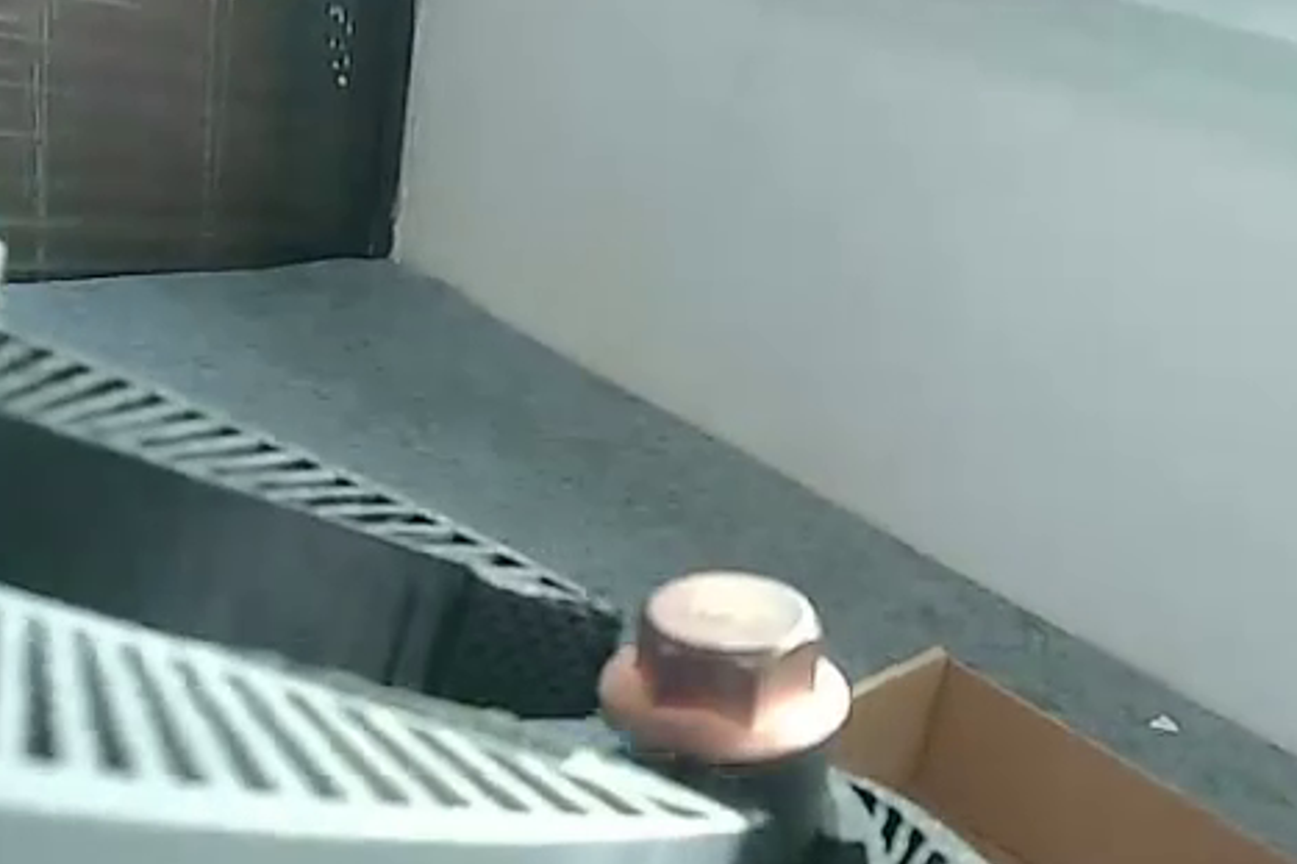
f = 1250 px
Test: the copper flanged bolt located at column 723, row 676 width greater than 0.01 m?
yes

